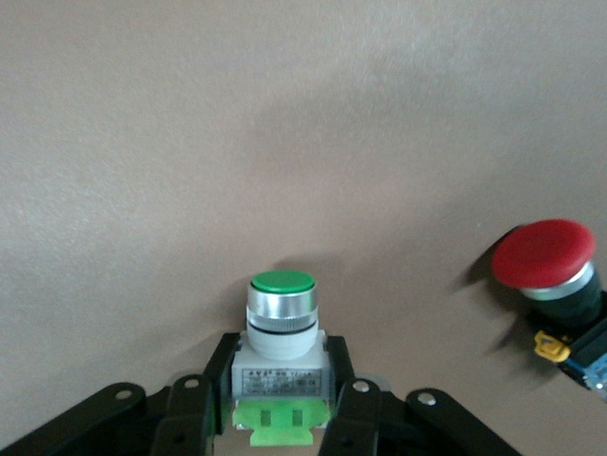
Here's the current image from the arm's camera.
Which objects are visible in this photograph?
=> Green push button, red mushroom-head button, black gripper fingers
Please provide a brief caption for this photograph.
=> Gripper with two push-button switches
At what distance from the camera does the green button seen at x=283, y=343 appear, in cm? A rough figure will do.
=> 14cm, roughly.
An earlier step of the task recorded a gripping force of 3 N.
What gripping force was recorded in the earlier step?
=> The recorded gripping force was 3 N.
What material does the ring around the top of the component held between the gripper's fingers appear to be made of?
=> The ring appears to be made of silver-coloured metal.
